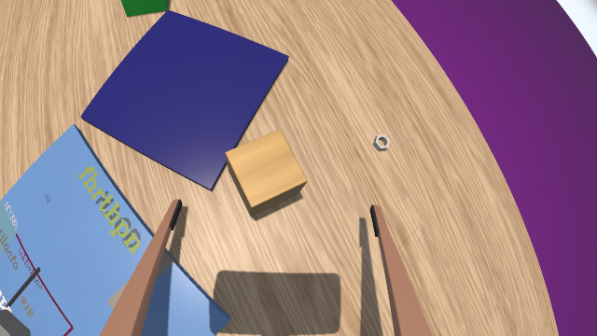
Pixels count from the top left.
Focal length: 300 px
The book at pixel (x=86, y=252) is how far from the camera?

136mm.

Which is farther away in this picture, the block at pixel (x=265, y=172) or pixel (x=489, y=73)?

Pixel (x=489, y=73).

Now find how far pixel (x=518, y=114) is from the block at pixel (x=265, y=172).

2007mm.

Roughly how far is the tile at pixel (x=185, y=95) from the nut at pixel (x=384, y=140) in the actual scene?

134mm.

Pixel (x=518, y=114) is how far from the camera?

1543mm.

